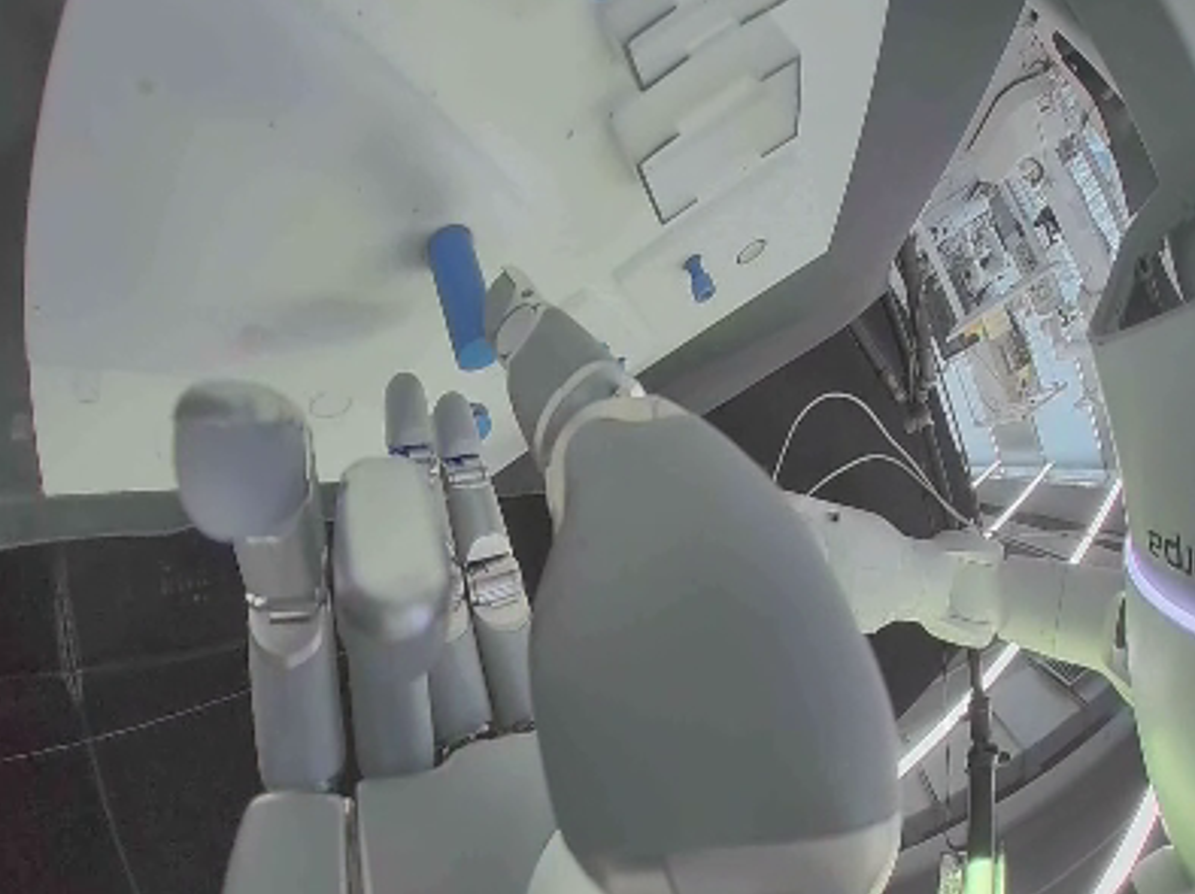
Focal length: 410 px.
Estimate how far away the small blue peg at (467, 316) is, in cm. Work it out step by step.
True size ~ 4.3 cm
Opposite edges: (444, 229), (481, 367)
Apparent size = sqrt((481 - 444)**2 + (367 - 229)**2) = 143 px
Depth = focal length * true size / apparent size = 410 * 4.3 / 143 = 12.3 cm
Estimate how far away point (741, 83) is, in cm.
10.6
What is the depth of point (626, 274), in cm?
21.3
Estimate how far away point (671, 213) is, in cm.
15.0
